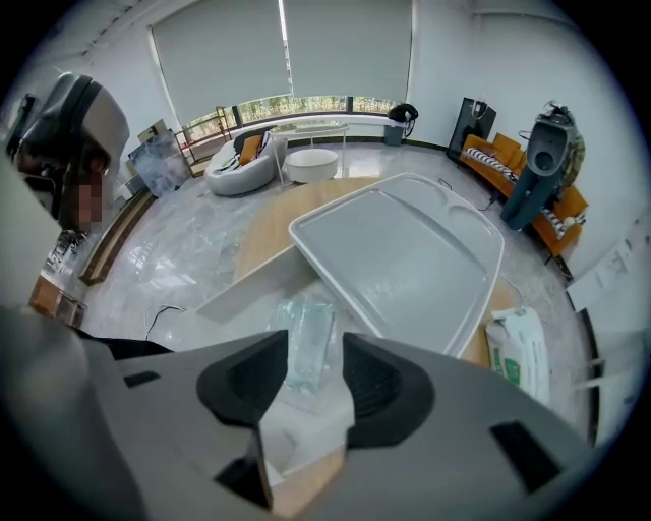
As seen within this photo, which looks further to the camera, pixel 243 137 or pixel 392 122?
pixel 392 122

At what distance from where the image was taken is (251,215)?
3.613 feet

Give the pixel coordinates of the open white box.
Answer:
[241,287]

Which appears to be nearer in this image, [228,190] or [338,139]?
[228,190]

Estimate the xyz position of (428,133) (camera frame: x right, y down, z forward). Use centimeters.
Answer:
(190.3, -219.5, 191.0)

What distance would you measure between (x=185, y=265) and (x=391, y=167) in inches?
83.95

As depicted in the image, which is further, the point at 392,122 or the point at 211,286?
the point at 392,122

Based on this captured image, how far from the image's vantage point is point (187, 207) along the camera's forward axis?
1.297 m

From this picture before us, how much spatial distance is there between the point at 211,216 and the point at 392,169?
6.131ft

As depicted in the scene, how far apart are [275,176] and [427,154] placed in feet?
7.738

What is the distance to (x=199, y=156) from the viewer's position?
1856 mm

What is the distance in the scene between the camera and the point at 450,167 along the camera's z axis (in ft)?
5.226

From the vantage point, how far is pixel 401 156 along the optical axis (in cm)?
172.5

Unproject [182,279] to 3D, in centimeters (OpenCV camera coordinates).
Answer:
(-90.2, 13.5, 80.3)

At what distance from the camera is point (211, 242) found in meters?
0.968

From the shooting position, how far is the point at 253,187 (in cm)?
126.2

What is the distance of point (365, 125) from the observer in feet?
6.147

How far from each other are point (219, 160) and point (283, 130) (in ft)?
2.727
